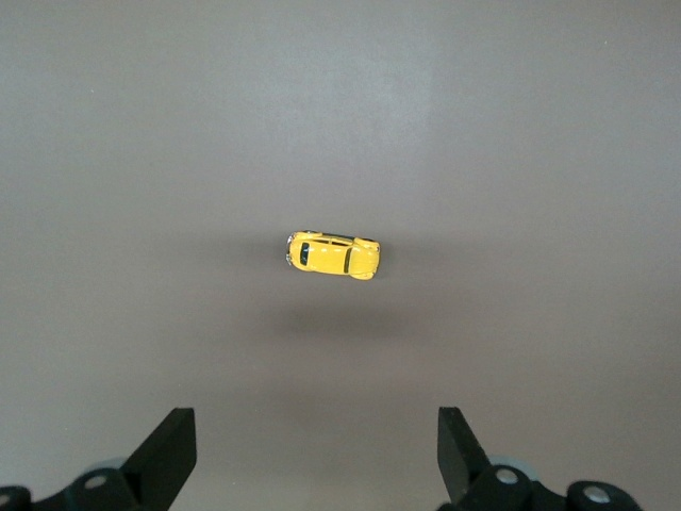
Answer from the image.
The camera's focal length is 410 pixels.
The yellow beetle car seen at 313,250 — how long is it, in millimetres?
106 millimetres.

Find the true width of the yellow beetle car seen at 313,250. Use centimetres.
4.3 centimetres.

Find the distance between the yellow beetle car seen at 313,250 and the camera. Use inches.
18.3 inches.

